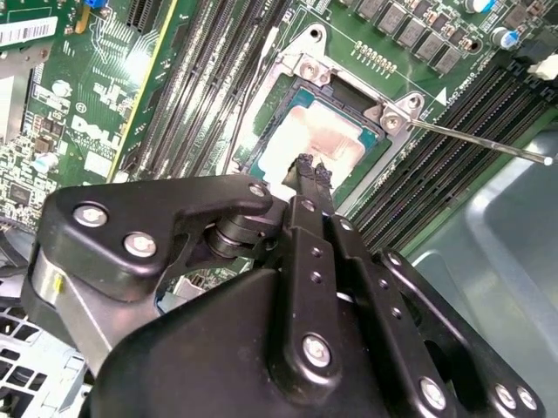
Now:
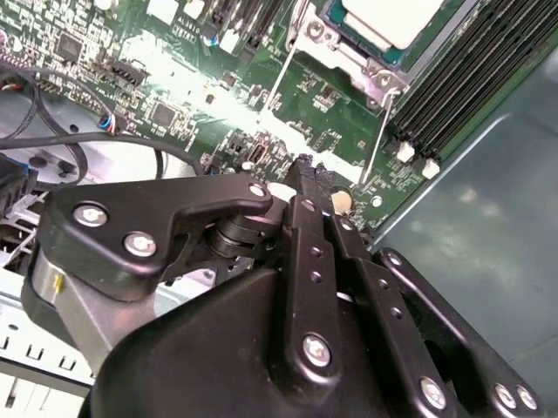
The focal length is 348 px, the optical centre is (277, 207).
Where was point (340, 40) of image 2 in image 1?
hidden
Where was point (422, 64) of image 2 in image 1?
[345, 209]
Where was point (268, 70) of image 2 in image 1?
hidden
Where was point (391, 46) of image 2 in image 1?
hidden
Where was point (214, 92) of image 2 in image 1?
hidden
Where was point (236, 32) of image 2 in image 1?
hidden
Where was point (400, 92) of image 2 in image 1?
hidden
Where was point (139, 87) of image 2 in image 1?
hidden
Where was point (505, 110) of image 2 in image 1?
[430, 246]
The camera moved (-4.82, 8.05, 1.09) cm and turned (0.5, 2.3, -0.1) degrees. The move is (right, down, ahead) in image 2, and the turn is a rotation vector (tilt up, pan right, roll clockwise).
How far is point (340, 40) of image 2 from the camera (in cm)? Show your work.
Same point in image 1: hidden, so can't triangulate
Estimated depth ≈ 17.8 cm
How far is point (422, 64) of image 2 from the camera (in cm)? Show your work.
Same point in image 1: (345, 209)
Lens distortion: small
Without the rotation = (345, 209) rotated by (-0.5, -2.3, 0.1) degrees = (331, 212)
Shift in y = 212 - 64 = 148 px
Pixels from centre = 212 - 207 = 5 px
Depth = (focal length × move down - pixels from centre × move ahead) / shift = (348 × 8.05 - 5 × 1.09) / 148 = (2801.4 - 5.45) / 148 = 2795.95 / 148 = 18.9 cm
